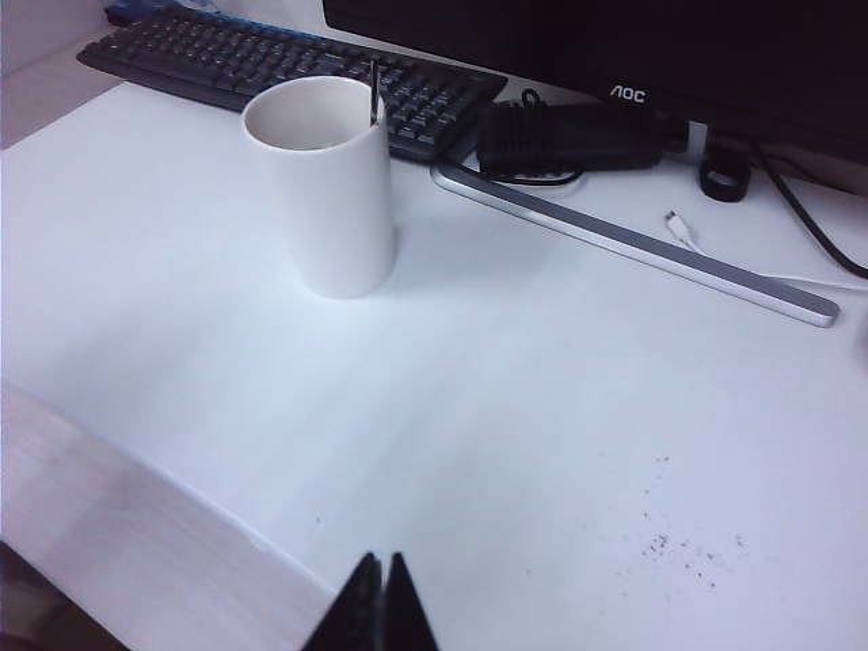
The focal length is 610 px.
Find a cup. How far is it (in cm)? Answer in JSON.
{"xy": [320, 156], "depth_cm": 34.0}
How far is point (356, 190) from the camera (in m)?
0.37
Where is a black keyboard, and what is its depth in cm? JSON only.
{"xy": [219, 60], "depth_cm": 61.5}
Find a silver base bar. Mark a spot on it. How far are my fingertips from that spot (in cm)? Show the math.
Where the fingertips would meet: pixel (384, 563), depth ≈ 9.6 cm
Silver base bar: pixel (709, 271), depth ≈ 42.4 cm
Forward = object depth − fingertip depth = 42.4 − 9.6 = 32.8 cm
Right of the fingertips ≈ 19.3 cm
Down from the fingertips ≈ -7.2 cm
Distance = √(forward² + right² + down²) = √(32.8² + 19.3² + (-7.2)²) = 38.7 cm
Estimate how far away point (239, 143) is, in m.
0.56
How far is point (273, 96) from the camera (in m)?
0.38
